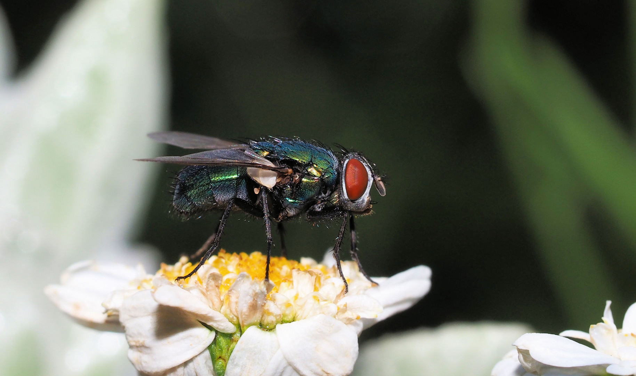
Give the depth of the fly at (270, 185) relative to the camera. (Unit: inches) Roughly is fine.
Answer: Along the camera's viewing axis, the fly at (270, 185) is 2 in out.
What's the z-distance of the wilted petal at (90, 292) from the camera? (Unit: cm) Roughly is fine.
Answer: The wilted petal at (90, 292) appears at a camera distance of 4 cm.
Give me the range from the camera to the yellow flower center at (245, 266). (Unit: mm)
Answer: The yellow flower center at (245, 266) has a depth from the camera of 41 mm.
